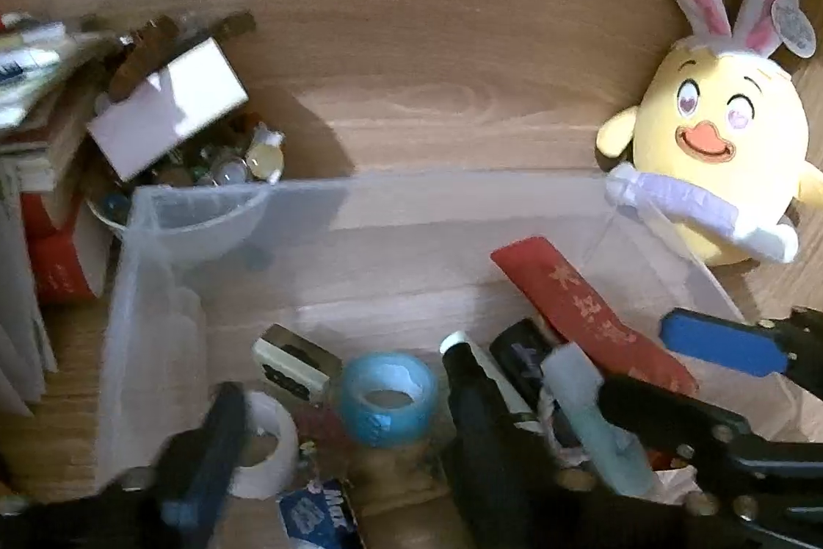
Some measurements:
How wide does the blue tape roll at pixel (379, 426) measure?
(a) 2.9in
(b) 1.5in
b
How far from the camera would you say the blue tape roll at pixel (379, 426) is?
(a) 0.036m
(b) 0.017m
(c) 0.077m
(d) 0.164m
d
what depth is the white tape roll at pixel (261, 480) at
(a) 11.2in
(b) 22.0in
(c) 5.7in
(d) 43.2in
c
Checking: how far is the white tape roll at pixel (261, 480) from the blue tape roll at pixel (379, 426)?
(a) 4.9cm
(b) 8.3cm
a
